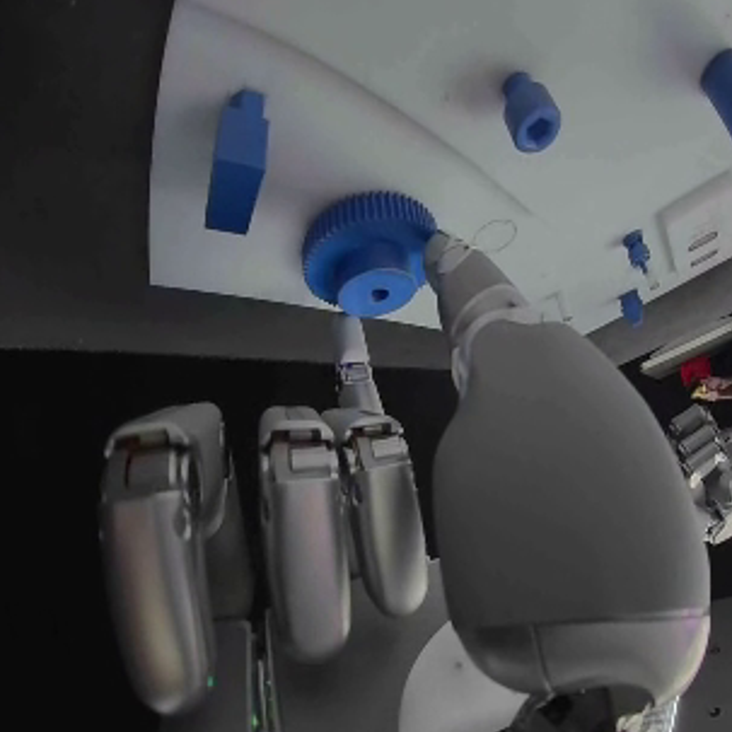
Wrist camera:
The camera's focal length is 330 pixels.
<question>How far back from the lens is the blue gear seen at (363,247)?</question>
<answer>In this image, the depth of the blue gear seen at (363,247) is roughly 122mm.</answer>
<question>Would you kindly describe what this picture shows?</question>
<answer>A grey robotic hand reaches its fingertips to a toothed blue gear on a white surface, with several other blue parts standing nearby and another robotic hand at the right edge.</answer>
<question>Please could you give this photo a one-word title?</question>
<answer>Robotics</answer>
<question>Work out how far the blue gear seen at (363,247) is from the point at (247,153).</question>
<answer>In the real scene, the blue gear seen at (363,247) and the point at (247,153) are separated by 60mm, point to point.</answer>
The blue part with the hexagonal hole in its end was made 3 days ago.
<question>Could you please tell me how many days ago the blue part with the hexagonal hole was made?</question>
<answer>It was made 3 days ago.</answer>
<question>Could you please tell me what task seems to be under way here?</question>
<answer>A robotic hand seems to be grasping or handling a blue gear.</answer>
